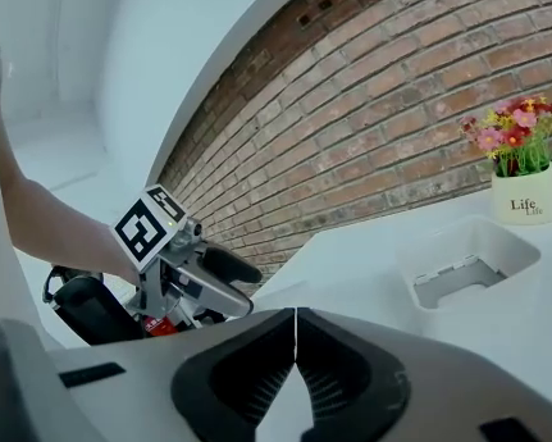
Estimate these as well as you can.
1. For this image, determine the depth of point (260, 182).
76.8 cm
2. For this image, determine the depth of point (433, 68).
28.8 cm
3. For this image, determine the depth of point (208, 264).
28.9 cm
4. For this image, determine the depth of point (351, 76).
41.4 cm
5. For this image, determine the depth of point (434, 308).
17.0 cm
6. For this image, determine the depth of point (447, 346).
4.7 cm
